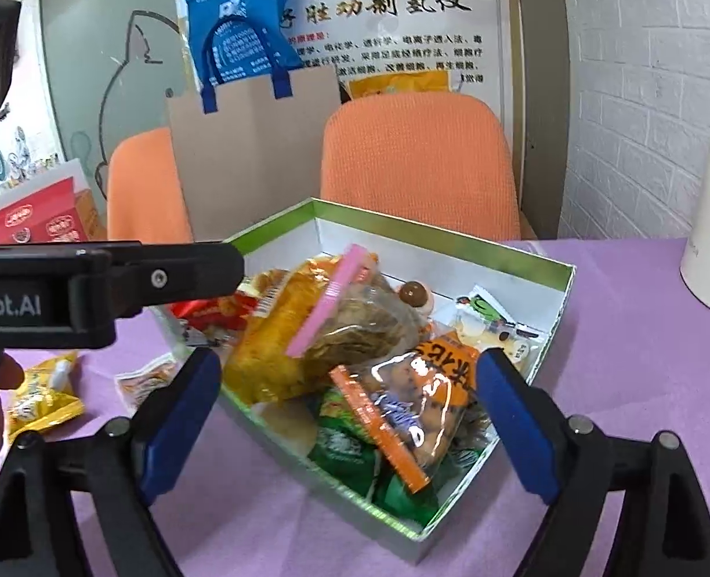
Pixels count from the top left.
Q1. The point at (x=286, y=33): less than 30 centimetres from camera?
A1. No

Q2. Is the point at (x=120, y=65) located more distant from the camera compared to the point at (x=350, y=31)?
A2. Yes

Q3. Estimate how far from the lens the point at (x=98, y=266) is. Give it in cm. Round it. Write numbers in words.
A3. Seven centimetres

Q4. Which is nearer in depth, the point at (x=427, y=181) or the point at (x=443, y=77)?
A4. The point at (x=427, y=181)

Q5. What is the depth value of the point at (x=493, y=144), in cm? Round it. Write numbers in words.
A5. Fifty-seven centimetres

